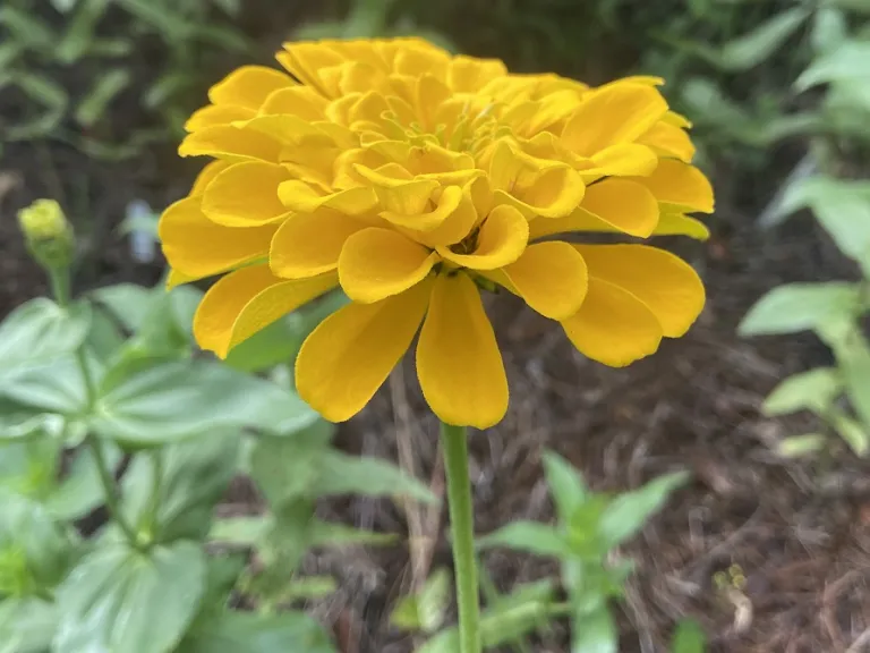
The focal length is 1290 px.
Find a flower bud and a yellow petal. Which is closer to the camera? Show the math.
Flower bud: at (48, 234), depth: about 27.6 cm
Yellow petal: at (461, 357), depth: about 21.7 cm
Comparison: 21.7 < 27.6
Closer to the camera: yellow petal
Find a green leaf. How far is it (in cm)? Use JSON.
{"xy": [192, 401], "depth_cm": 29.1}
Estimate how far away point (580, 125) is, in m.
0.24
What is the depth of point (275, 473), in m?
0.33
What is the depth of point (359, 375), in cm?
21.6
